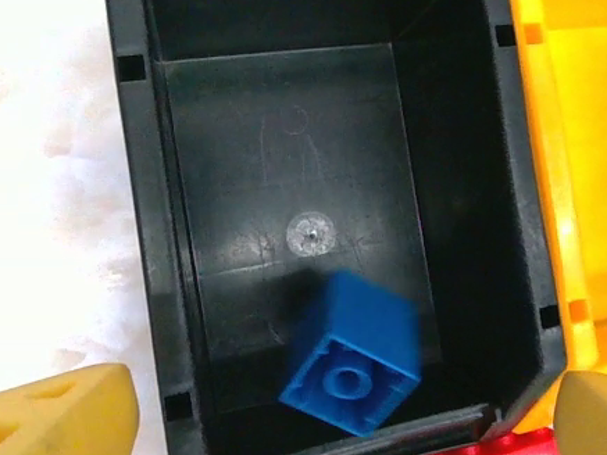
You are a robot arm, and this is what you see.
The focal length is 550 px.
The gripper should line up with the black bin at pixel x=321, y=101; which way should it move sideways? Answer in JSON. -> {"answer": "left"}
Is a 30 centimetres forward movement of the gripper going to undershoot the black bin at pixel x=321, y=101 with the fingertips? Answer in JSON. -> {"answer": false}
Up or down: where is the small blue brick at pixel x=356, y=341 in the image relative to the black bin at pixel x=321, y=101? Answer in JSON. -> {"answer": "down"}
